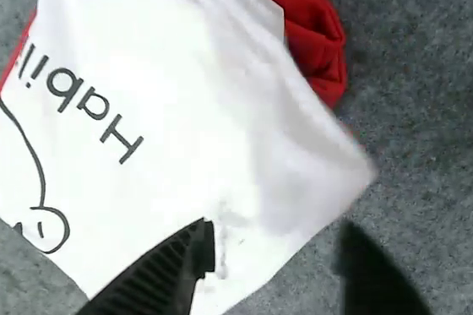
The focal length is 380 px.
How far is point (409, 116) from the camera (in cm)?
19.6
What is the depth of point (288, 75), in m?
0.161
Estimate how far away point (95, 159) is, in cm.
18.8
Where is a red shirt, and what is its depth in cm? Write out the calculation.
Position in the image: (317, 33)
Edges: (289, 46), (338, 18)
Size in the image = √((338 - 289)² + (46 - 18)²) = 56 px
Real size ≈ 2.3 cm
Depth = focal length · real size / size in the image = 380 · 2.3 / 56 = 15.6 cm
